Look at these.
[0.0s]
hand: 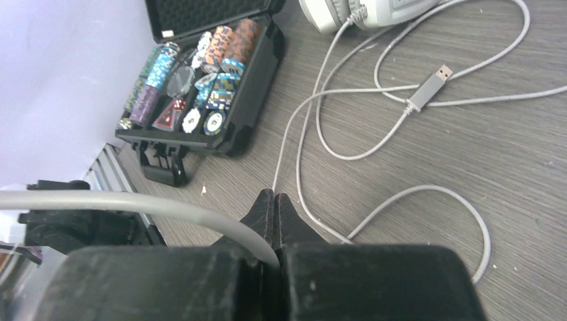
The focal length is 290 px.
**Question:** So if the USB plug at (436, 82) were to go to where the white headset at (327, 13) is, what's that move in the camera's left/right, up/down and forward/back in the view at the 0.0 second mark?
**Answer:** left by 9.5 cm, up by 8.6 cm, forward by 4.2 cm

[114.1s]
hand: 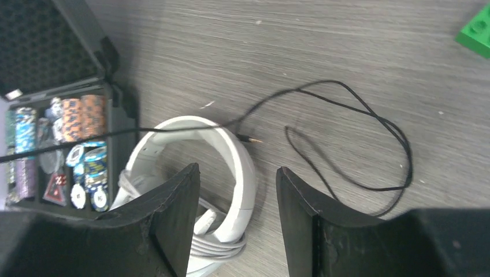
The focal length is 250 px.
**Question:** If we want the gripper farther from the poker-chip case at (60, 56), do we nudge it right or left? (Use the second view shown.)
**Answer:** right

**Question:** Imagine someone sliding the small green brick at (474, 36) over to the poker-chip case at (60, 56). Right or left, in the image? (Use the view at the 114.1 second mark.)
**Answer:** left

